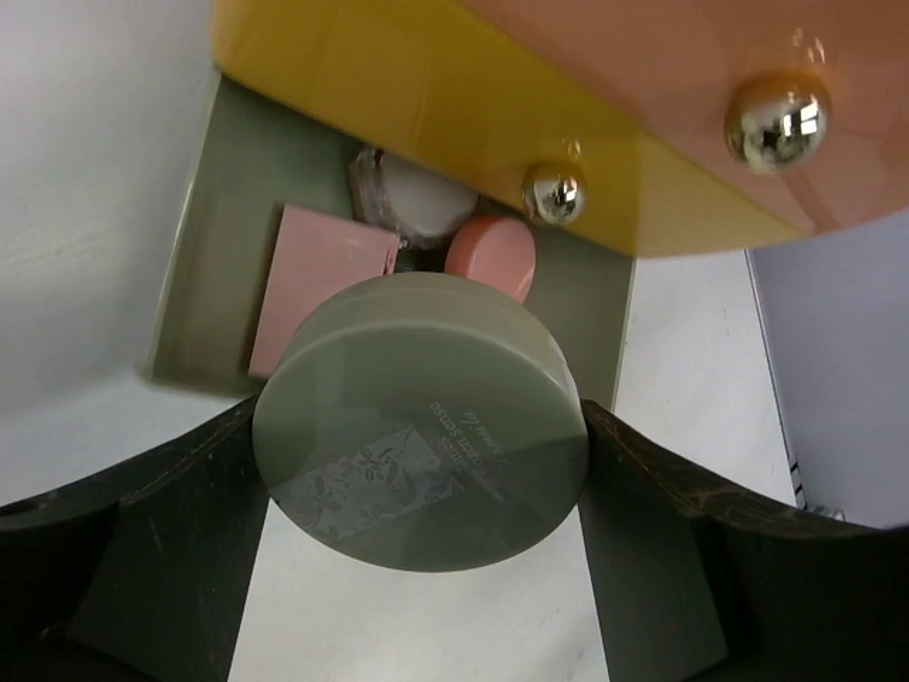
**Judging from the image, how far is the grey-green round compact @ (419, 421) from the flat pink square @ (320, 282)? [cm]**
14.2 centimeters

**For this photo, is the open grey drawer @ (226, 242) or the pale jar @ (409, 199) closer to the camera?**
The open grey drawer

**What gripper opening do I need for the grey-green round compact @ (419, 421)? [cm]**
6.9 centimeters

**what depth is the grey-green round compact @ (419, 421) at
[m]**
0.114 meters

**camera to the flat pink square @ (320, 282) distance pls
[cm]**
24.0 centimeters

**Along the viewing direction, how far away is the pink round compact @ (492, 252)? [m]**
0.272 meters

